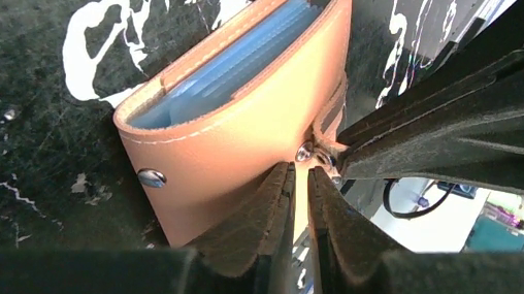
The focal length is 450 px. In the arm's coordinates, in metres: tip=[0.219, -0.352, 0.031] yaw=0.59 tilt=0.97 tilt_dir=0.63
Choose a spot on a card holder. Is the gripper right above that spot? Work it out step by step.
Card holder: pixel (218, 121)
Going straight down, the gripper lands at: (295, 168)
Offset right in the image ≈ -0.026 m
Offset up in the image ≈ 0.047 m
Image right, in the arm's axes = (cos(yaw), sin(yaw)) = (cos(0.59), sin(0.59)) = (0.831, 0.556)
Image up, in the arm's axes = (-sin(yaw), cos(yaw)) = (-0.556, 0.831)
Move = offset right · image right + offset up · image up = -0.026 · (0.831, 0.556) + 0.047 · (-0.556, 0.831) = (-0.048, 0.025) m
Goal = tip + move = (0.219, -0.352) + (-0.048, 0.025) = (0.171, -0.327) m
Distance to move = √((-0.048)² + 0.025²) = 0.054 m
Lined up (within 0.02 m)? 0.054 ≥ 0.02, so no
